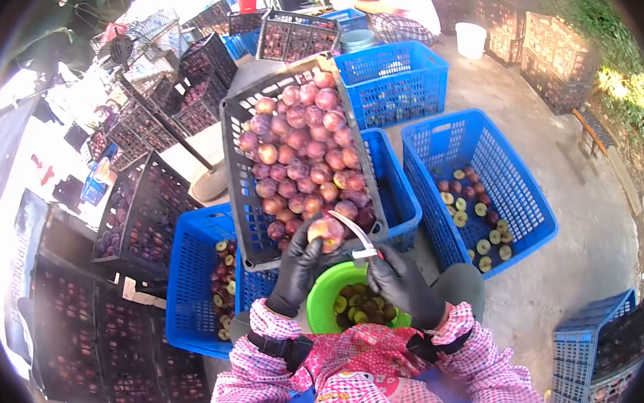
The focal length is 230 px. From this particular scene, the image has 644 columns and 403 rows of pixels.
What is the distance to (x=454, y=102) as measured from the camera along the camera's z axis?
107.5 centimetres

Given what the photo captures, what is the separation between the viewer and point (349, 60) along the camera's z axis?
114.2 cm

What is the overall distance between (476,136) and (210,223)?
1.196 metres

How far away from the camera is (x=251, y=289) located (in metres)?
0.703

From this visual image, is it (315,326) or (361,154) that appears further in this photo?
(315,326)

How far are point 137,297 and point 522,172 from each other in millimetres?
2126

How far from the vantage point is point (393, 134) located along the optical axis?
40.87 inches

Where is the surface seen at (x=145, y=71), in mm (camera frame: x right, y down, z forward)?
(-1525, -1128, 1296)

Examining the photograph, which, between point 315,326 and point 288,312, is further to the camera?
point 315,326

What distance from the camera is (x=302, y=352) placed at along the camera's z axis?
0.337 meters

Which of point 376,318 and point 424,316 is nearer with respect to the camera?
point 424,316

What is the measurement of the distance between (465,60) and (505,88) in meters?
0.380

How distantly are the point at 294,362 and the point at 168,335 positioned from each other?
24.35 inches

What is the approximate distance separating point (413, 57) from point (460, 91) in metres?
0.364

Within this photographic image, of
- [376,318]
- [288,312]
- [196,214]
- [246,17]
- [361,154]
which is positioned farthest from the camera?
[246,17]

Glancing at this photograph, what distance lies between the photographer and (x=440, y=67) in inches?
33.48

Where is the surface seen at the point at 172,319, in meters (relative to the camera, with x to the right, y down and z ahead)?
(-0.583, 0.449, 0.666)

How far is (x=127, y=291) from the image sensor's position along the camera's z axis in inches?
46.18

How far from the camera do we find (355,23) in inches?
57.57

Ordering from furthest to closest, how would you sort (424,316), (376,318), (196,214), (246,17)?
1. (246,17)
2. (196,214)
3. (376,318)
4. (424,316)

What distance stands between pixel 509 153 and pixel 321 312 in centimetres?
80.3

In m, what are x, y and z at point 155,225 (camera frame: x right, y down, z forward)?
(-0.661, 0.088, 0.737)

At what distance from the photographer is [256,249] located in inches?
22.46
